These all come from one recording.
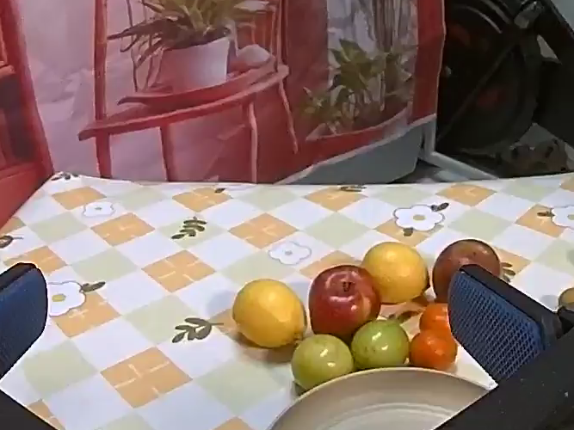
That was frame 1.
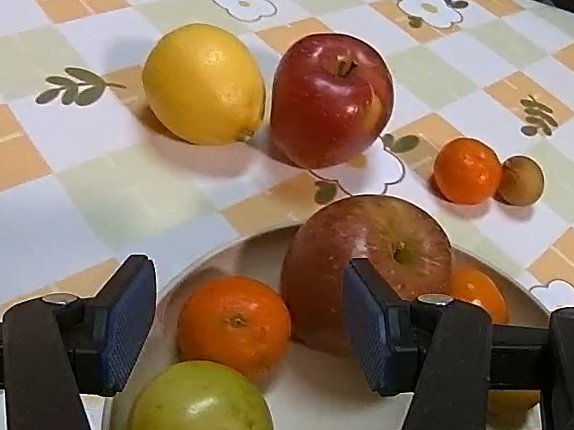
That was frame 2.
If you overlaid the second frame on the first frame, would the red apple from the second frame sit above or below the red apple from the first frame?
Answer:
above
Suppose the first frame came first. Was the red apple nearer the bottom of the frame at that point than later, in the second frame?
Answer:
yes
